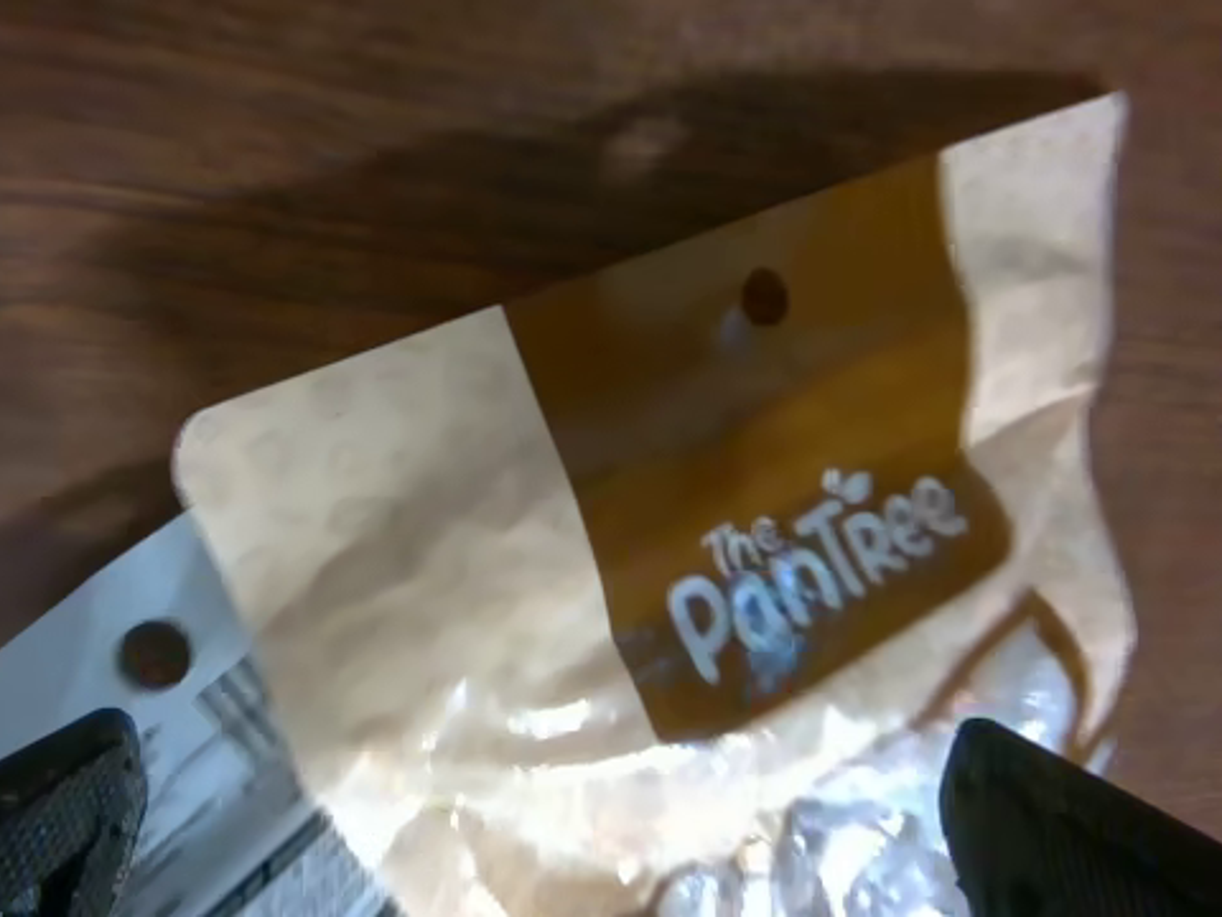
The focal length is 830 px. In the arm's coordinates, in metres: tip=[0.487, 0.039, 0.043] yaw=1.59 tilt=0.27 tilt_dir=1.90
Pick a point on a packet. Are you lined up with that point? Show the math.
Packet: pixel (640, 533)
Where the gripper would land: (510, 684)
Gap right in the image ≈ 0.019 m
Gap up in the image ≈ 0.017 m
Image right, in the arm's axes = (cos(yaw), sin(yaw)) = (cos(1.59), sin(1.59)) = (-0.019, 1.000)
Image up, in the arm's axes = (-sin(yaw), cos(yaw)) = (-1.000, -0.019)
Move = gap right * image right + gap up * image up = 0.019 * (-0.019, 1.000) + 0.017 * (-1.000, -0.019) = (-0.017, 0.019) m
Goal = tip + move = (0.487, 0.039) + (-0.017, 0.019) = (0.470, 0.058) m
Distance to move = sqrt((-0.017)^2 + 0.019^2) = 0.025 m
Lined up (within 0.02 m)? 0.025 >= 0.02, so no
